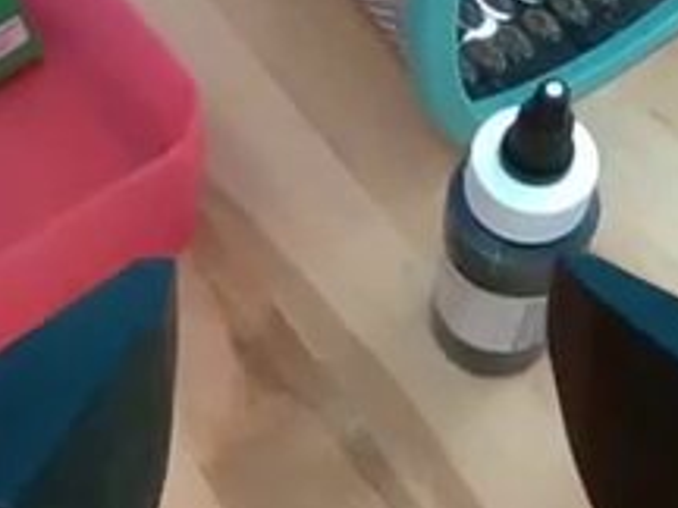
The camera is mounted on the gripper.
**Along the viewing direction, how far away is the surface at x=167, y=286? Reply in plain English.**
About 3.9 inches.

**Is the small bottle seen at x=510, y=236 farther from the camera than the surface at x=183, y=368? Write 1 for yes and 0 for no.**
0

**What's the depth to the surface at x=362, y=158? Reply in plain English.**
Its depth is about 12.9 inches.

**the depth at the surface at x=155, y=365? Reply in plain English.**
The camera is 3.7 inches from the surface at x=155, y=365.

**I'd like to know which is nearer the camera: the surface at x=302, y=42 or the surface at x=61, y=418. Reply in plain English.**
It looks like the surface at x=61, y=418 is nearer.

